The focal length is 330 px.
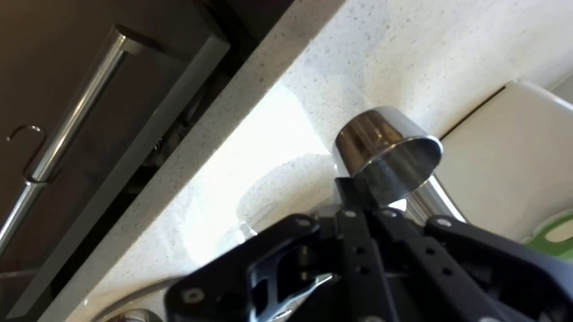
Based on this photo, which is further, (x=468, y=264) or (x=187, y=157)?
(x=187, y=157)

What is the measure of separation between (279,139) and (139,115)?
0.352 ft

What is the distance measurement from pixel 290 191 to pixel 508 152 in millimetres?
300

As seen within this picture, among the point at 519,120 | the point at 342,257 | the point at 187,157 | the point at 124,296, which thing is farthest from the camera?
the point at 519,120

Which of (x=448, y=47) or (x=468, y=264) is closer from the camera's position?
(x=468, y=264)

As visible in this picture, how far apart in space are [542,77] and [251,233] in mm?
515

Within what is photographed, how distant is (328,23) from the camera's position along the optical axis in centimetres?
20.0

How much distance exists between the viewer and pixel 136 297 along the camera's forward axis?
369mm

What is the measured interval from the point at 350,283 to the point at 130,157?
8.49 inches

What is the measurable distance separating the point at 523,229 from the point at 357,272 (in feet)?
1.438

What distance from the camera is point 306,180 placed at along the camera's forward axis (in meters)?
0.376

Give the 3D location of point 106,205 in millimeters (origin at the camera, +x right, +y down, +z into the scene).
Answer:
(-150, 36, 270)

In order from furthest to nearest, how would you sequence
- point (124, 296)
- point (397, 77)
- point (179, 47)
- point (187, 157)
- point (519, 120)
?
1. point (519, 120)
2. point (124, 296)
3. point (397, 77)
4. point (187, 157)
5. point (179, 47)

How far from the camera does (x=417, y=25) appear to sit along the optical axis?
0.811 feet

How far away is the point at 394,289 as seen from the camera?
3.54 inches

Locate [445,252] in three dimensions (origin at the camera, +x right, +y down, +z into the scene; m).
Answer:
(0.045, 0.026, 0.096)

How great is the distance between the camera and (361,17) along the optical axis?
0.690 feet

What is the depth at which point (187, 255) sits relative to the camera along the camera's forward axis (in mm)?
368

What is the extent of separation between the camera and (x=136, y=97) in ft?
0.787

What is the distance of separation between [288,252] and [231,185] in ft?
0.637

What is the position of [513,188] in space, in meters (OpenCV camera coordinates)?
(0.292, 0.034, 0.429)

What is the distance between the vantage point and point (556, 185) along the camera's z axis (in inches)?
15.95
